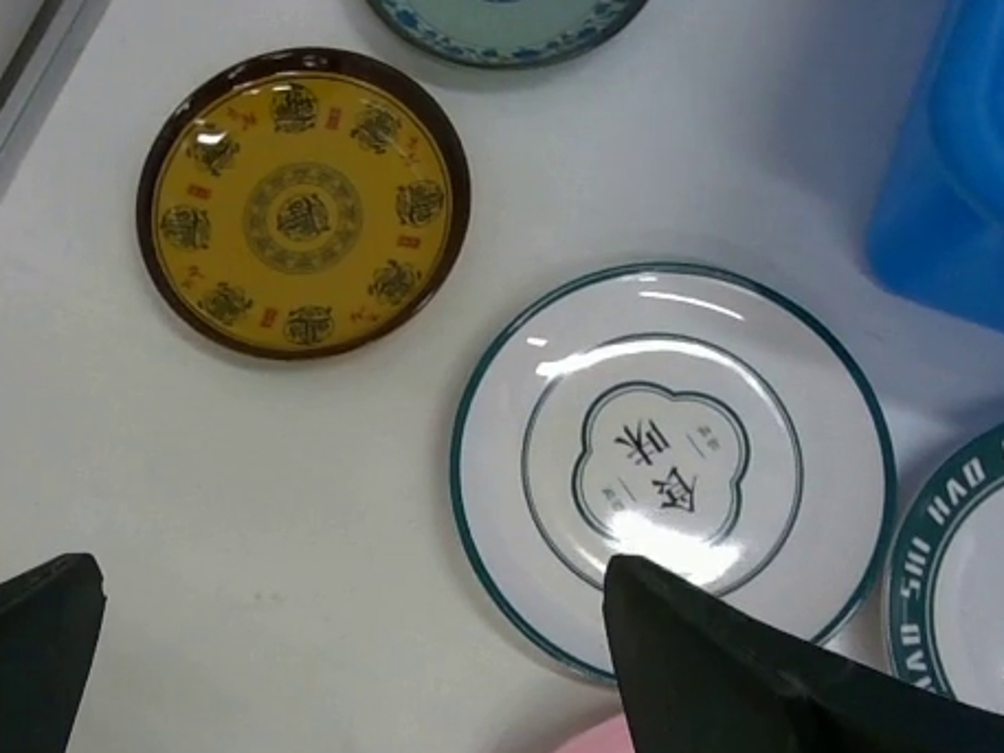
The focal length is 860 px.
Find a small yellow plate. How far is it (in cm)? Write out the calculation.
Pixel: (306, 183)
Endpoints: (155, 278), (452, 129)
Size in the image = √((452 − 155)² + (278 − 129)²) = 332 px
Real size ≈ 14.9 cm
Distance = focal length × real size / size in the image = 860 × 14.9 / 332 = 38.6 cm
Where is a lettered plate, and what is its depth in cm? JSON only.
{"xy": [666, 413], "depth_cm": 36.9}
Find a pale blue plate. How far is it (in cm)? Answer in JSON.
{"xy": [491, 5], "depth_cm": 40.5}
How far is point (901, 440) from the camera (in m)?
0.360
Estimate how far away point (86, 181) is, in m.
0.406
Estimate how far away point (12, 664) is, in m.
0.112
